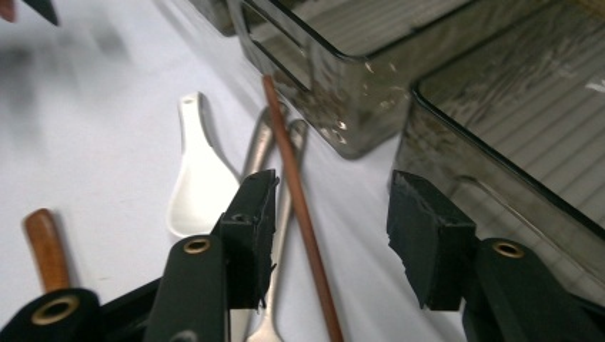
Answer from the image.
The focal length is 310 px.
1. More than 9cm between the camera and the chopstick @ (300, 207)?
yes
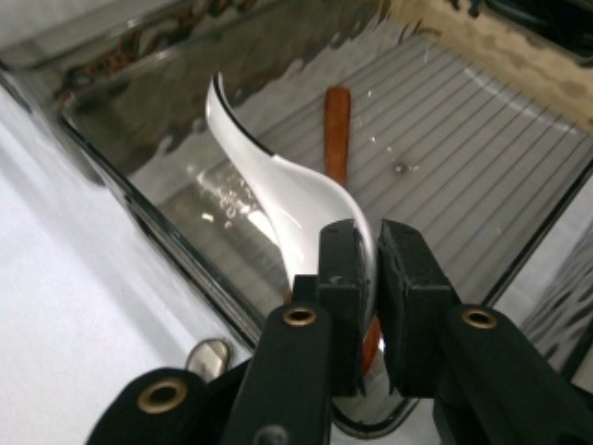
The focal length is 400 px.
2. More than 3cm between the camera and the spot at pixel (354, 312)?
yes
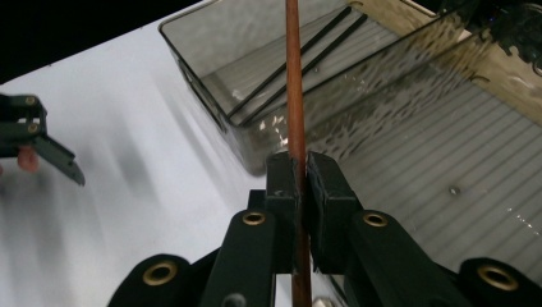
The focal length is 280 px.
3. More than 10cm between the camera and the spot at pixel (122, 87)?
yes
